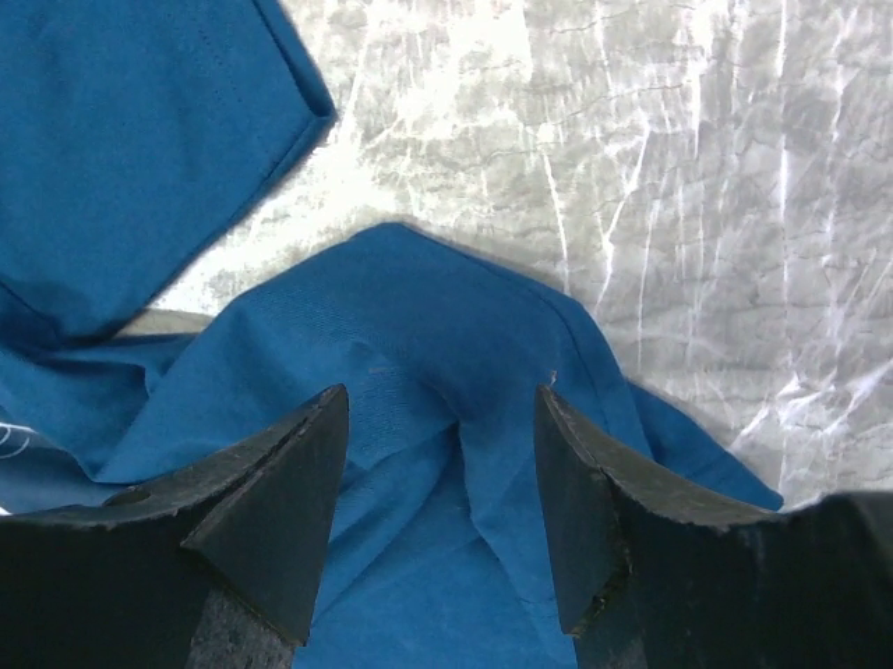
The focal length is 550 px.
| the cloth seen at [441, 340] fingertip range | 0.022 meters |
